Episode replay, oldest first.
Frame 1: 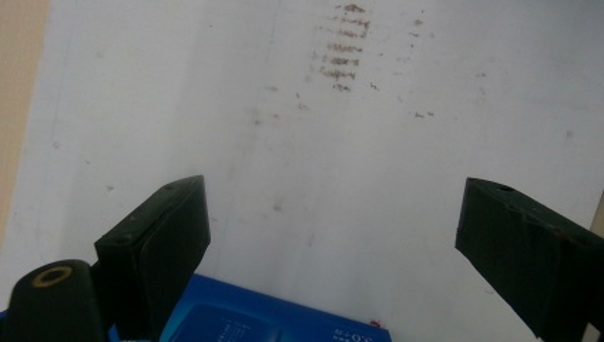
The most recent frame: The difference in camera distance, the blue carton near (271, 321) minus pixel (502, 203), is six inches.
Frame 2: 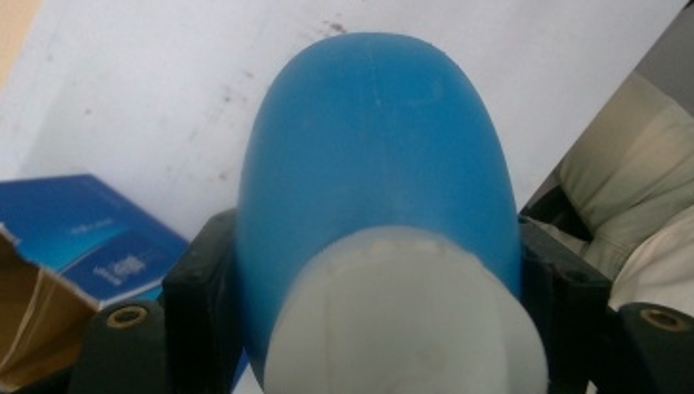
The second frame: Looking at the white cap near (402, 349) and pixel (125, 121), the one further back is pixel (125, 121).
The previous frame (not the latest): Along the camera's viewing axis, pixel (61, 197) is eleven inches out.
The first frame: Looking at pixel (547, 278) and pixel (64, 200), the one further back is pixel (64, 200).
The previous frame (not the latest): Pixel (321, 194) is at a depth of ten inches.
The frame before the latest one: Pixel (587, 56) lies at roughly ten inches from the camera.
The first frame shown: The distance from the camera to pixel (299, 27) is ten inches.
